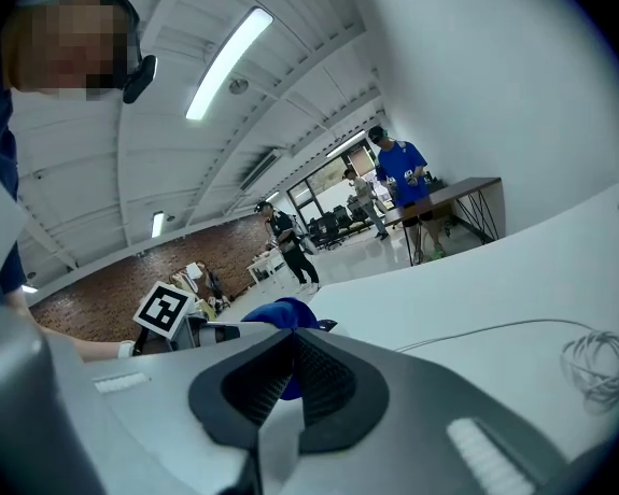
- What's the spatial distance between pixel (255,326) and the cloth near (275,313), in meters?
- roughly 0.030 m
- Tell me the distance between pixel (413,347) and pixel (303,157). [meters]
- roughly 4.823 m
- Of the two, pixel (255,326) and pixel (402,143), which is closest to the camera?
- pixel (255,326)
